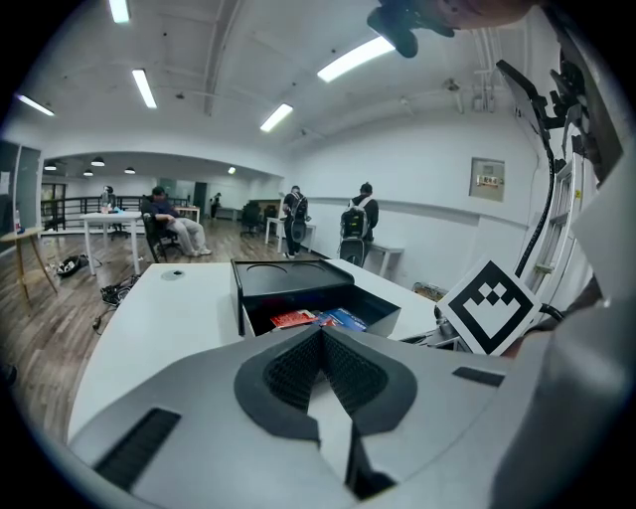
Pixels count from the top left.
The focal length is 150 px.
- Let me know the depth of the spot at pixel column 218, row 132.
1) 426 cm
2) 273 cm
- 2)
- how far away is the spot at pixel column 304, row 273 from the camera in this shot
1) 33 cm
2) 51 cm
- 1)
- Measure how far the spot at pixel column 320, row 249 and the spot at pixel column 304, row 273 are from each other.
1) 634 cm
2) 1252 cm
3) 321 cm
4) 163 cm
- 3)
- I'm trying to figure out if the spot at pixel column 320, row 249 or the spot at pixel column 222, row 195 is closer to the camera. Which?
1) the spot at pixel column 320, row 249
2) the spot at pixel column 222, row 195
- 1)
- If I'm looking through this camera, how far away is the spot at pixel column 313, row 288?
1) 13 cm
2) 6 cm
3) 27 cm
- 3)
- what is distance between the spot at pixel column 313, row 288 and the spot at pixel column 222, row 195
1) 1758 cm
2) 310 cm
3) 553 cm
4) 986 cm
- 3)
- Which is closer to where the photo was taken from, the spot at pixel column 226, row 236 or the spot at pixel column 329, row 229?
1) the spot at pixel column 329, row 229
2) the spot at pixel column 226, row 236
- 1)
